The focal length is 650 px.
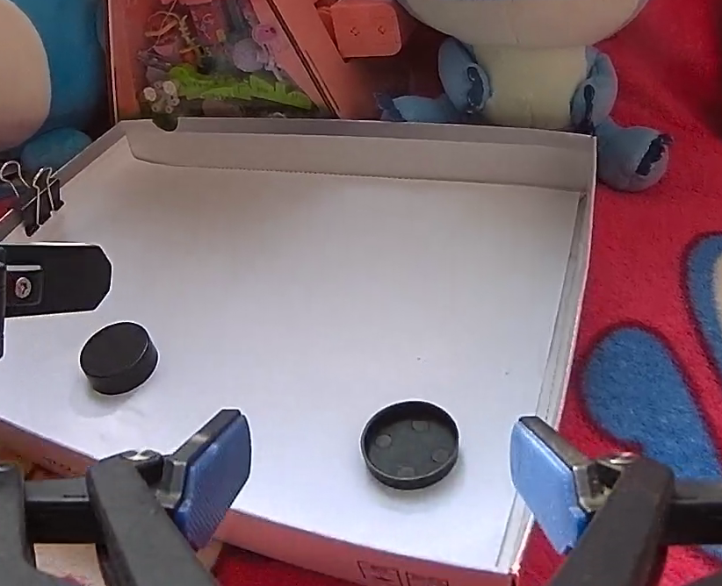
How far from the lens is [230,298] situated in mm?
302

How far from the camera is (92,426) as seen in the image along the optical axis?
0.831ft

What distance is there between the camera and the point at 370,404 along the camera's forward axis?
0.802 feet

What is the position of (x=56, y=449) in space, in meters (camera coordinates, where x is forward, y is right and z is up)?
(0.207, -0.106, -0.055)

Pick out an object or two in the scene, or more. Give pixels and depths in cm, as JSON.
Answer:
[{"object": "black round lid", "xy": [409, 442], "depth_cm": 22.4}]

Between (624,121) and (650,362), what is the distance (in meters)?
0.19

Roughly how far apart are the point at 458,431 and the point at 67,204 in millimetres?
280

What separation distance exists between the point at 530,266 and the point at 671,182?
0.365ft

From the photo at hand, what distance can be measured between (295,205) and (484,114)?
4.42 inches

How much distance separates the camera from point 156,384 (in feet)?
0.87

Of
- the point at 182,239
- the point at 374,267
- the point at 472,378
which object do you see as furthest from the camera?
the point at 182,239

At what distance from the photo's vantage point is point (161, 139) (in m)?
0.41

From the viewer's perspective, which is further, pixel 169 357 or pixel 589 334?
pixel 169 357

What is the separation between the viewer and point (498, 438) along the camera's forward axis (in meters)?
0.22

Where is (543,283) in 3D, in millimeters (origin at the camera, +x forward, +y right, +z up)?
(277, 79, 4)

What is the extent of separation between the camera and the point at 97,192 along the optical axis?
390 mm

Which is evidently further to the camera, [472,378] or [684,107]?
[684,107]

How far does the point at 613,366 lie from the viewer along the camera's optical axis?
0.784ft
